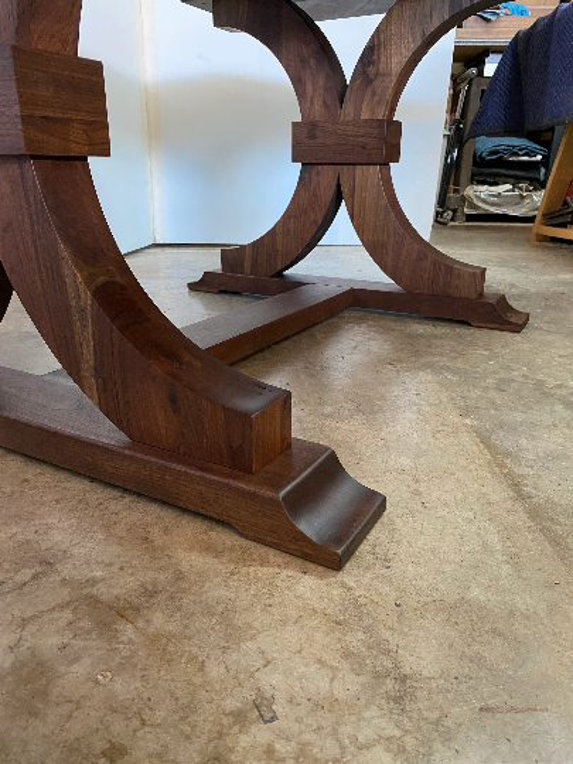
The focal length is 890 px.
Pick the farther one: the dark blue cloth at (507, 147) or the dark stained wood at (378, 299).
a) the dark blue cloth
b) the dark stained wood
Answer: a)
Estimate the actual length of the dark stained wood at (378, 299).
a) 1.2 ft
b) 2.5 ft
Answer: b)
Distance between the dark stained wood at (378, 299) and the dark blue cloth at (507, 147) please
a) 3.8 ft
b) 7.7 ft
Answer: b)
